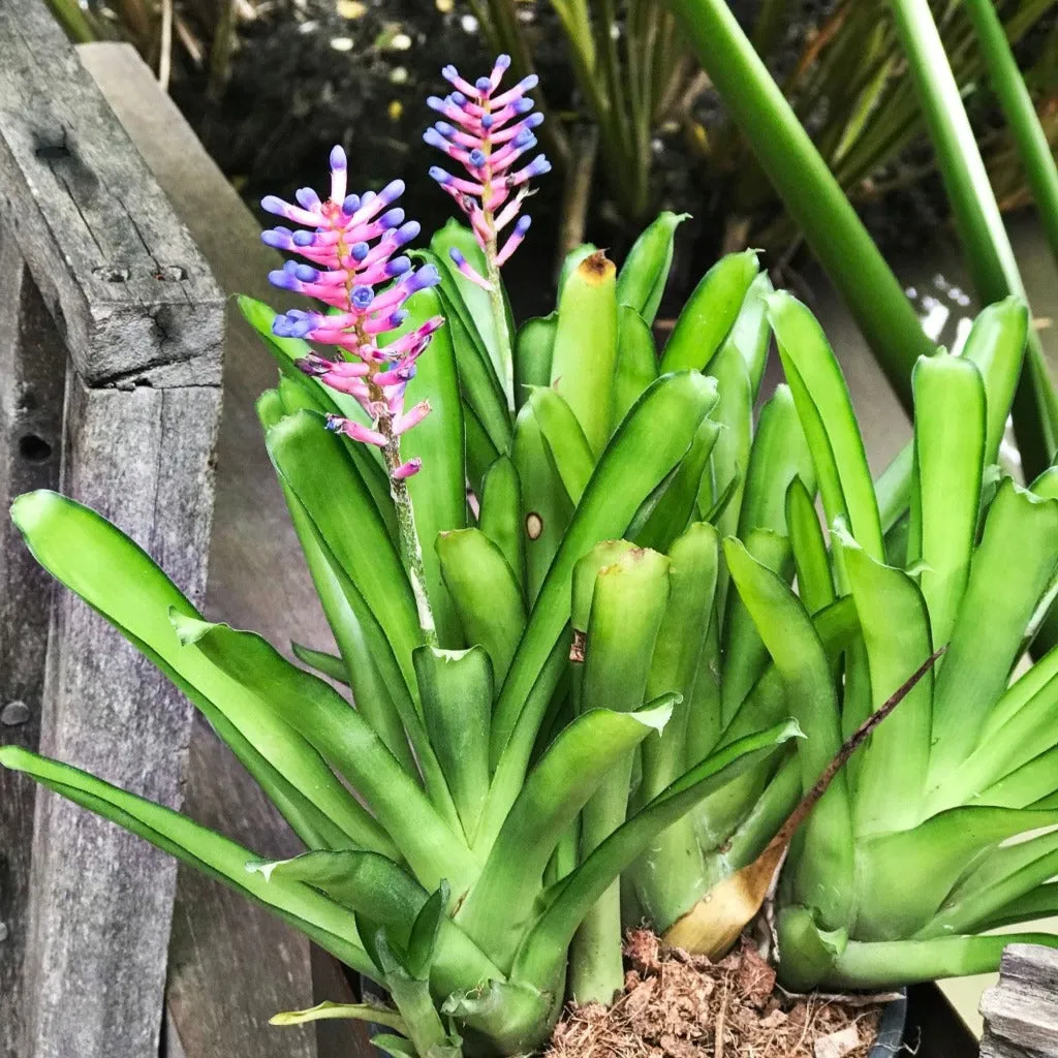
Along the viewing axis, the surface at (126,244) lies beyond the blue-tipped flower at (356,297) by 16.0 cm.
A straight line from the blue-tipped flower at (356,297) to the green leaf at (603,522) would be 19.4 cm long.
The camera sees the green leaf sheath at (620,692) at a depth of 90.5 cm.
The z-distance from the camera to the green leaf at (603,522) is 93.4 cm.
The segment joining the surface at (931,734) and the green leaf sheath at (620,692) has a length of 19.4 cm.
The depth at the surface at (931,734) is 98.1 cm.
